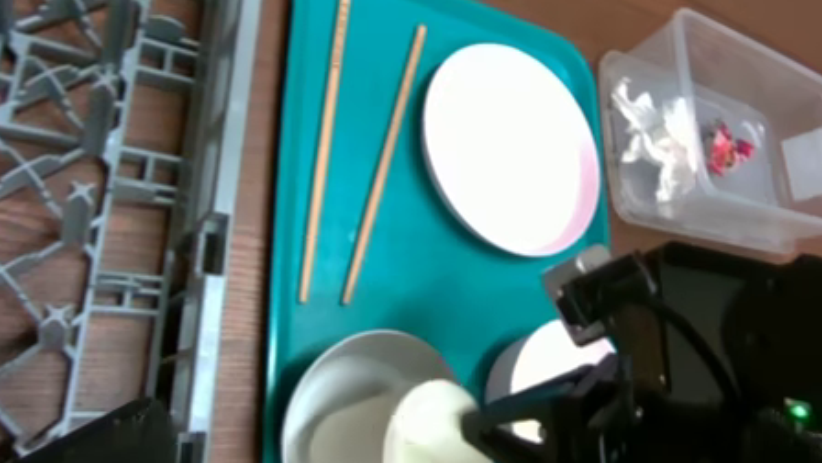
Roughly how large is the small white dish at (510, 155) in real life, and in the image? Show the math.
Physical size: about 18.6 cm
Opposite edges: (459, 50), (560, 250)
Size in pixels = sqrt((560 - 459)^2 + (250 - 50)^2) = 224 px
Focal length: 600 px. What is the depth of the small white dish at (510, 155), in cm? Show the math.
Distance = focal length * physical size / size in pixels = 600 * 18.6 / 224 = 49.8 cm
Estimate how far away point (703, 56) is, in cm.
64.0
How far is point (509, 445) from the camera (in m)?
0.317
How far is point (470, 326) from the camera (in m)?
0.453
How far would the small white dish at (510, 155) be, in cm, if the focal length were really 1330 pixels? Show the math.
Distance = focal length * physical size / size in pixels = 1330 * 18.6 / 224 = 110.4 cm
